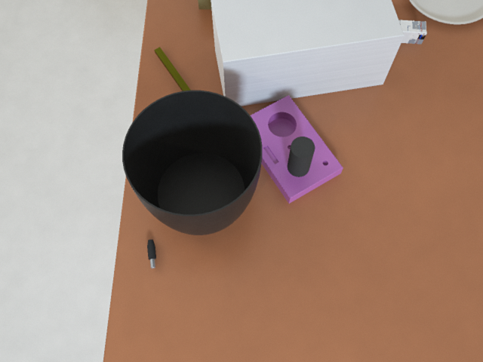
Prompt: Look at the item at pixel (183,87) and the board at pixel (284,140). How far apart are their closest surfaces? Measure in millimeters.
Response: 57

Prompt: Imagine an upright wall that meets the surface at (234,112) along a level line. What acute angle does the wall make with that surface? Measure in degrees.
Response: 2

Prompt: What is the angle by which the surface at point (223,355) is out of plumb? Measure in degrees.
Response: 90

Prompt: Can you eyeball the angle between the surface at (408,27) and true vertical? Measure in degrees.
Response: 89

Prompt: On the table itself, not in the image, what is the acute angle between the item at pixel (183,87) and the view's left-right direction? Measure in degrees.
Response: 57

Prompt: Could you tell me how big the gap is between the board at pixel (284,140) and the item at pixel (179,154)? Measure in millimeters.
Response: 23

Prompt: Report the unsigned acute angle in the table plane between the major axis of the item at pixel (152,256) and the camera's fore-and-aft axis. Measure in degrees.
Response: 8

